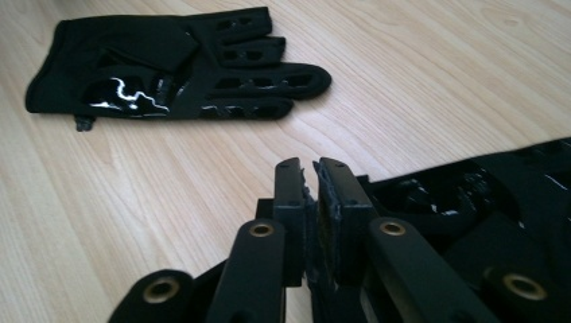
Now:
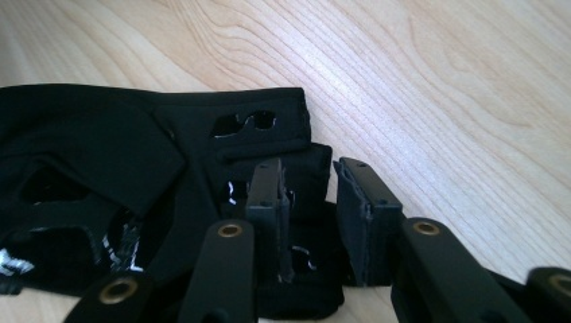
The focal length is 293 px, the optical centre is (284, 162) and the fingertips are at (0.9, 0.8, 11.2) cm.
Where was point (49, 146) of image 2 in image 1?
[113, 43]
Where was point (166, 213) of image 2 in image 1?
[188, 73]
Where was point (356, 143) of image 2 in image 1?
[300, 38]
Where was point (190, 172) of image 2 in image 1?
[202, 48]
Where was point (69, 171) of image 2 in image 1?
[127, 56]
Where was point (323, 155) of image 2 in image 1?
[280, 40]
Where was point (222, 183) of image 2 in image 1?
[222, 53]
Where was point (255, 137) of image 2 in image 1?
[240, 30]
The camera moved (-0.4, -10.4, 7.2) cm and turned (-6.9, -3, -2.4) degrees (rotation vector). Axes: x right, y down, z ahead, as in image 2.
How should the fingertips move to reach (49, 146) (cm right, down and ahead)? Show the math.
Match in image 1: (113, 43)
Lens distortion: small
Corrected for the turn = (113, 43) rotated by (6.9, 3, 2.4) degrees = (130, -3)
Disparity in y = -3 − 146 = -149 px
Pixels from centre = -3 − 162 = -165 px
Depth = (focal length × move down − pixels from centre × move ahead) ÷ disparity = (293 × (-10.4) − (-165) × 7.2) ÷ (-149) = (-3047.2 − (-1188)) ÷ (-149) = -1859.2 ÷ (-149) = 12.5 cm
Right of the camera = (x − centre x) × depth ÷ focal length = (49 − 284) × 12.5 ÷ 293 = -10.0 cm
Down from the camera = (y − centre y) × depth ÷ focal length = (146 − 162) × 12.5 ÷ 293 = -0.7 cm
From the fingertips = (right, down, depth) − fingertips = (-10.0, -0.7, 12.5) − (0.9, 0.8, 11.2) = (-10.9, -1.5, 1.3) cm
Would the fingertips close on that exact spot? no
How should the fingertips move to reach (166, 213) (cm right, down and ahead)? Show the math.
Match in image 1: (188, 73)
Lens distortion: small
Corrected for the turn = (188, 73) rotated by (6.9, 3, 2.4) degrees = (205, 31)
Disparity in y = 31 − 213 = -182 px
Pixels from centre = 31 − 162 = -131 px
Depth = (focal length × move down − pixels from centre × move ahead) ÷ disparity = (293 × (-10.4) − (-131) × 7.2) ÷ (-182) = (-3047.2 − (-943.2)) ÷ (-182) = -2104 ÷ (-182) = 11.6 cm
Right of the camera = (x − centre x) × depth ÷ focal length = (166 − 284) × 11.6 ÷ 293 = -4.7 cm
Down from the camera = (y − centre y) × depth ÷ focal length = (213 − 162) × 11.6 ÷ 293 = 2.0 cm
From the fingertips = (right, down, depth) − fingertips = (-4.7, 2.0, 11.6) − (0.9, 0.8, 11.2) = (-5.6, 1.2, 0.4) cm
Would the fingertips close on that exact spot? no
